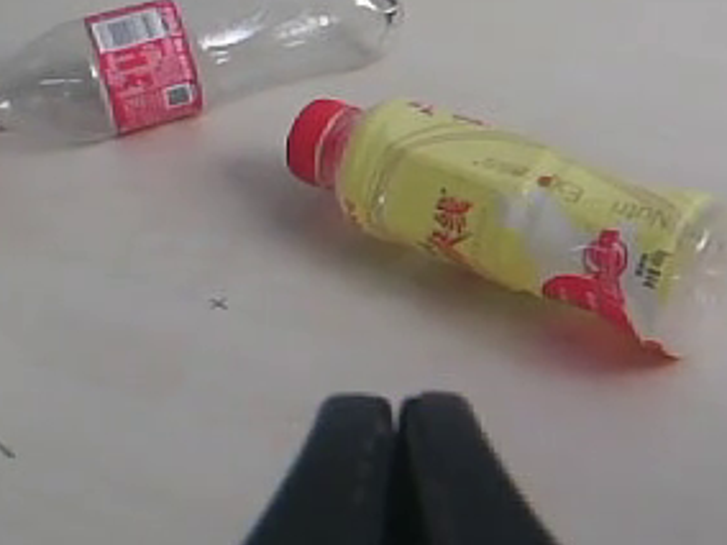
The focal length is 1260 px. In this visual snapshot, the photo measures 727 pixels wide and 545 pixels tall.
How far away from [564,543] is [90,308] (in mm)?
237

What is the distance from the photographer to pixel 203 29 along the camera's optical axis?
643 millimetres

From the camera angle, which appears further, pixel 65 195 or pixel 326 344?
pixel 65 195

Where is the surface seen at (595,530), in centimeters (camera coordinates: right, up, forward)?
(8.3, -9.1, 46.3)

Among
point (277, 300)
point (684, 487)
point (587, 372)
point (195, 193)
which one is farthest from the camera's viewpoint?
point (195, 193)

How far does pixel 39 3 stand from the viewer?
776mm

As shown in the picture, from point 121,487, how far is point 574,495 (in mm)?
172

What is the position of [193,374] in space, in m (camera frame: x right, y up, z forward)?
(-0.071, -0.042, 0.536)

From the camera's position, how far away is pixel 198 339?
550mm

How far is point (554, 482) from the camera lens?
47.8 centimetres

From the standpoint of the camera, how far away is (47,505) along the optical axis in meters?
0.497

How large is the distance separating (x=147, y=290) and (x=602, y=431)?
0.701 feet

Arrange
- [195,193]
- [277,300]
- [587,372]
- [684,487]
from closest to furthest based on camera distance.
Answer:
1. [684,487]
2. [587,372]
3. [277,300]
4. [195,193]

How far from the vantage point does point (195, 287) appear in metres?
0.574

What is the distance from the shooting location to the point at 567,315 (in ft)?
1.766

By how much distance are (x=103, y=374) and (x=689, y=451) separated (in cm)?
24.0

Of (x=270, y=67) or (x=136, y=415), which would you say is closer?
(x=136, y=415)

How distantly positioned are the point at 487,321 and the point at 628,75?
0.194 meters

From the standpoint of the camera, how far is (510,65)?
2.225 ft

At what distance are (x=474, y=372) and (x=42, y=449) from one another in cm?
17.5

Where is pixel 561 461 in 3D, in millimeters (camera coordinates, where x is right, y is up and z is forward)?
(75, -71, 485)

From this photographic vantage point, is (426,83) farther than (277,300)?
Yes

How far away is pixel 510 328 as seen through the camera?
1.761 ft
